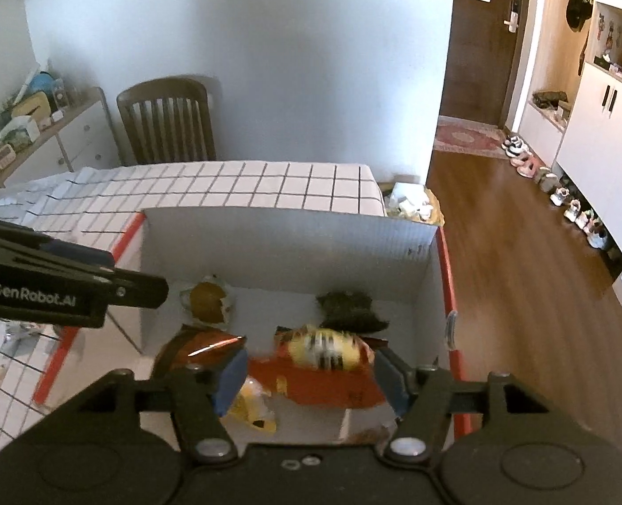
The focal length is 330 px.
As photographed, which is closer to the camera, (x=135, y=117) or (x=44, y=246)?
(x=44, y=246)

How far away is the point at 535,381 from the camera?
3.184 feet

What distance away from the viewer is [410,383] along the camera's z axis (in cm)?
8.8

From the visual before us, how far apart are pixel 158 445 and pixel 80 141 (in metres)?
1.348

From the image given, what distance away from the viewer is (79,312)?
0.376 feet

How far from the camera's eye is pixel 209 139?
1.088 metres

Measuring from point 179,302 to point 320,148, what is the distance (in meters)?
1.010

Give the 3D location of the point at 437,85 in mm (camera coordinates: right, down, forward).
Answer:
(441, -597, 995)

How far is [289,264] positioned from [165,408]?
0.253 m

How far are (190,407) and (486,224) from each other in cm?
185.5

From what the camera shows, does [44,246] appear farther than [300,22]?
No

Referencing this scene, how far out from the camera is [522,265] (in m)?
1.402

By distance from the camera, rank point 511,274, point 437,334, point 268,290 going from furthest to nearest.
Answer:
1. point 511,274
2. point 268,290
3. point 437,334

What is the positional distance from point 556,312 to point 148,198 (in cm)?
159.9

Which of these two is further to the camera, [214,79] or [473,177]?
[473,177]

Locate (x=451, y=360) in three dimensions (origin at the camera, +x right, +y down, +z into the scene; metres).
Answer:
(0.088, 0.066, 0.184)

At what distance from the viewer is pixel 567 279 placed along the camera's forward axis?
4.355 feet

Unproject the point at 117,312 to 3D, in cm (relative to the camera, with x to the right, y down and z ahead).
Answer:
(-17.7, 5.2, 26.0)

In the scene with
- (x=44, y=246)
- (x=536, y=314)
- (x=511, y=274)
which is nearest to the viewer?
(x=44, y=246)

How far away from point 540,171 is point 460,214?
946 millimetres

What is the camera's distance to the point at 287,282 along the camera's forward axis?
1.135ft

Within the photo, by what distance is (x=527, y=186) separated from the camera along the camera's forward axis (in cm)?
190.8

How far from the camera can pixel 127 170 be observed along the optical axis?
58.0cm
